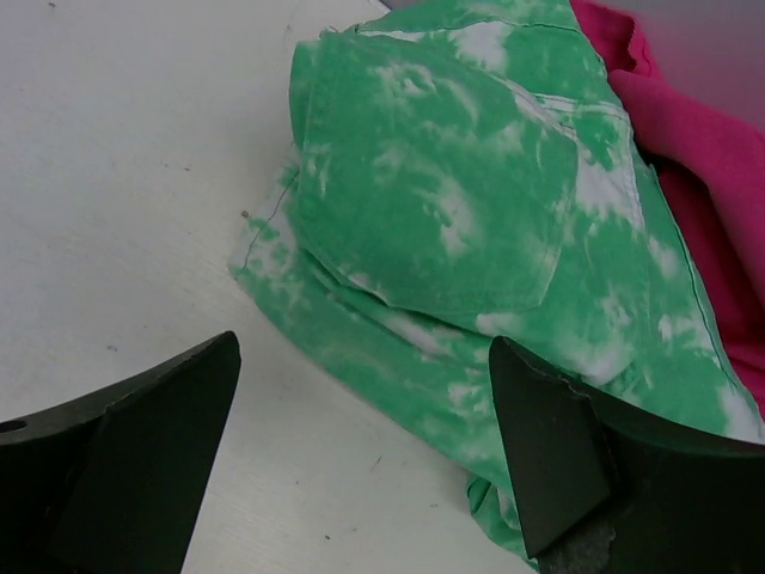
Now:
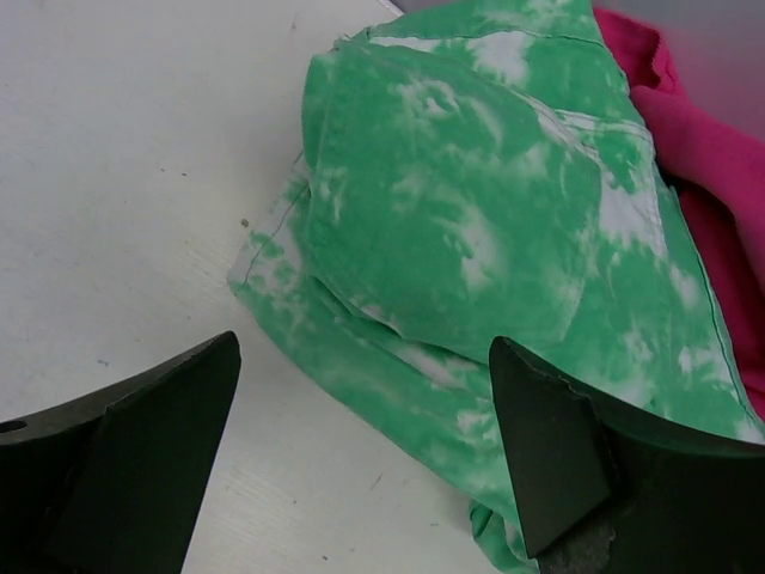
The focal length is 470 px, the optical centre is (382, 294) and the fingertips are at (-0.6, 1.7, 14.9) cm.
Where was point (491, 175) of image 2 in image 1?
[468, 149]
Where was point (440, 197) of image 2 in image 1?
[418, 170]
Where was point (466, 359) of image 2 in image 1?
[451, 326]
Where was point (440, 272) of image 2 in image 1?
[420, 239]
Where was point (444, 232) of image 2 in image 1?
[423, 202]
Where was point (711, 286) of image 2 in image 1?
[691, 258]
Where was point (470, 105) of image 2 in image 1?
[447, 86]
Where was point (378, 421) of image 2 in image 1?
[372, 396]
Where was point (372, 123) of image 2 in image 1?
[353, 103]
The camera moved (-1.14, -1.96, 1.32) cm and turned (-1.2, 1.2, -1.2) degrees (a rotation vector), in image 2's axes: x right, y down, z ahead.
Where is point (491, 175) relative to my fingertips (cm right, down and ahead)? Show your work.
In image 1: (468, 149)
Lens distortion: small
Corrected for the turn = (468, 149) rotated by (1.2, -1.2, 1.2) degrees = (462, 140)
Disparity in y = 140 - 175 = -35 px
Pixels from centre = 140 - 294 = -154 px
Depth = (focal length · move down - pixels from centre · move ahead) / disparity = (470 · (-1.96) - (-154) · 1.32) / (-35) = (-921.2 - (-203.28)) / (-35) = -717.92 / (-35) = 20.5 cm
Right of the camera = (x - centre x) · depth / focal length = (491 - 382) · 20.5 / 470 = 4.8 cm
Down from the camera = (y - centre y) · depth / focal length = (175 - 294) · 20.5 / 470 = -5.2 cm
Offset = (right, down, depth) - fingertips = (4.8, -5.2, 20.5) - (-0.6, 1.7, 14.9) = (5.4, -6.9, 5.6) cm
Between the fingers? no
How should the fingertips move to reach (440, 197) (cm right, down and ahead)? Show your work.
In image 1: (418, 170)
Lens distortion: small
Corrected for the turn = (418, 170) rotated by (1.2, -1.2, 1.2) degrees = (411, 160)
Disparity in y = 160 - 197 = -37 px
Pixels from centre = 160 - 294 = -134 px
Depth = (focal length · move down - pixels from centre · move ahead) / disparity = (470 · (-1.96) - (-134) · 1.32) / (-37) = (-921.2 - (-176.88)) / (-37) = -744.32 / (-37) = 20.1 cm
Right of the camera = (x - centre x) · depth / focal length = (440 - 382) · 20.1 / 470 = 2.5 cm
Down from the camera = (y - centre y) · depth / focal length = (197 - 294) · 20.1 / 470 = -4.1 cm
Offset = (right, down, depth) - fingertips = (2.5, -4.1, 20.1) - (-0.6, 1.7, 14.9) = (3.1, -5.8, 5.2) cm
Between the fingers? no
